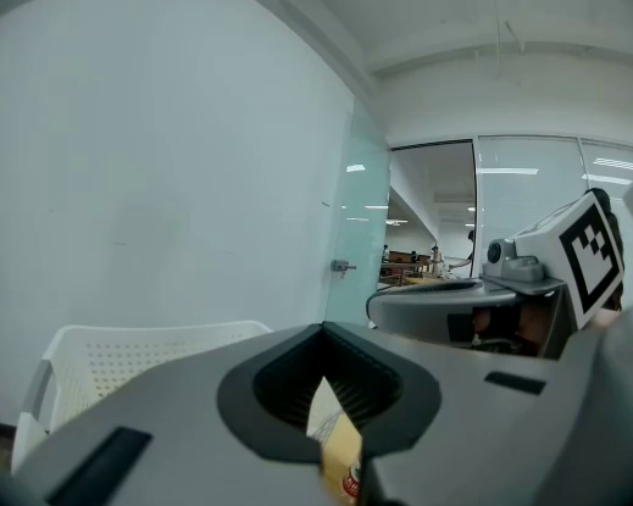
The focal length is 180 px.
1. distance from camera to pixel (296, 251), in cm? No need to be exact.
Roughly 111 centimeters from the viewpoint.
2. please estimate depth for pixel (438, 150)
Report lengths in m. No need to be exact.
About 1.84 meters.
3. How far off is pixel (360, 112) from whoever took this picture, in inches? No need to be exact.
Maybe 49 inches.
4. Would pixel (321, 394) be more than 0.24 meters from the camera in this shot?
yes
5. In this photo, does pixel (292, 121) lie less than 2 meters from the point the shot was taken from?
yes
